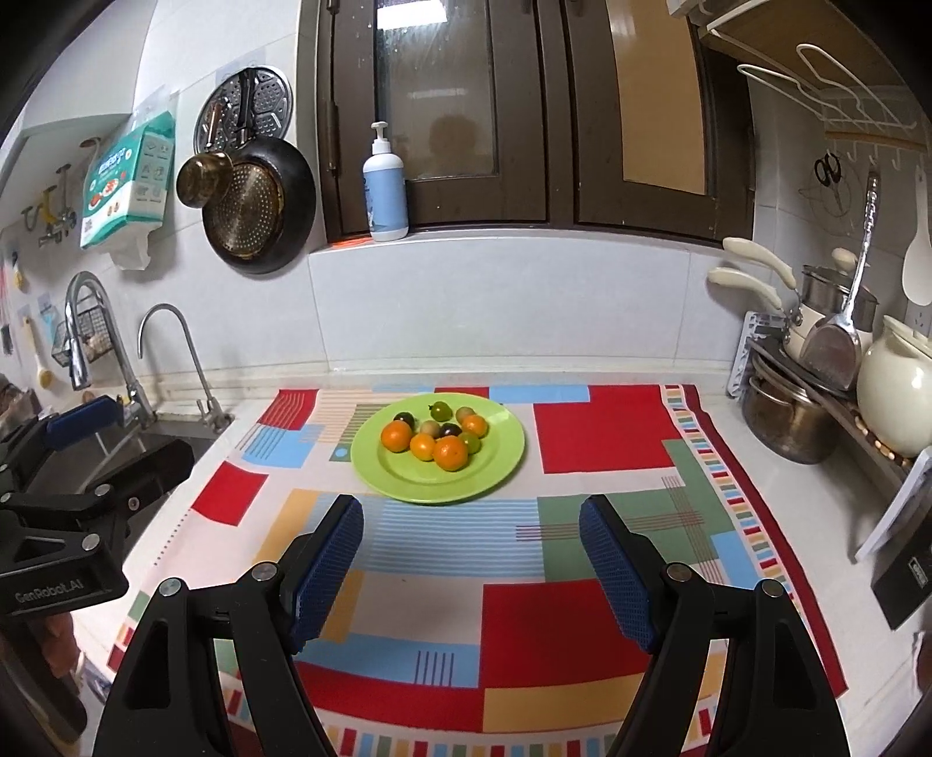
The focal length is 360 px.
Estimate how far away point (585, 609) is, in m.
0.259
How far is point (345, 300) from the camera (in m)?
0.518
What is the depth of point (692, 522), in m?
0.324
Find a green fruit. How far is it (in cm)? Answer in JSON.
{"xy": [441, 411], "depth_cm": 49.6}
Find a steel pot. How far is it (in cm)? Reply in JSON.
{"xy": [778, 411], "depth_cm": 37.7}
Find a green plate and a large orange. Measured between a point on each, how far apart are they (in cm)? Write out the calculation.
Green plate: at (402, 477), depth ≈ 40.9 cm
Large orange: at (451, 453), depth ≈ 40.2 cm
Difference in the image plane ≈ 6.5 cm
Depth difference = 40.9 − 40.2 = 0.7 cm
Straight-line distance = √(difference in the image plane² + depth difference²) = √(6.5² + 0.7²) = 6.5 cm
